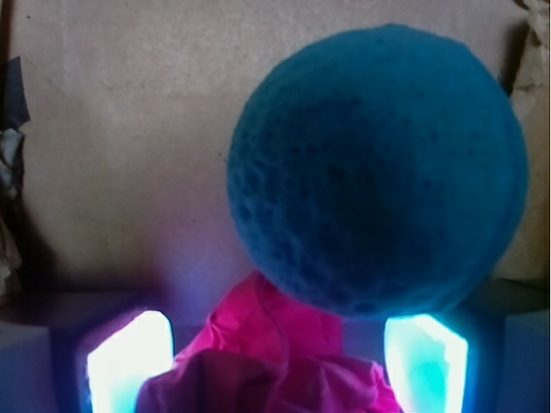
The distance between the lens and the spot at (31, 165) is 0.059 meters.
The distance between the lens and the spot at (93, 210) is 0.062 meters.
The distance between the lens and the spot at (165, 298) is 0.070 meters.
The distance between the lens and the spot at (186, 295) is 0.070 meters.
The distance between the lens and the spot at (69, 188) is 0.061 meters.
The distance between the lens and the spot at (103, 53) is 0.052 meters.
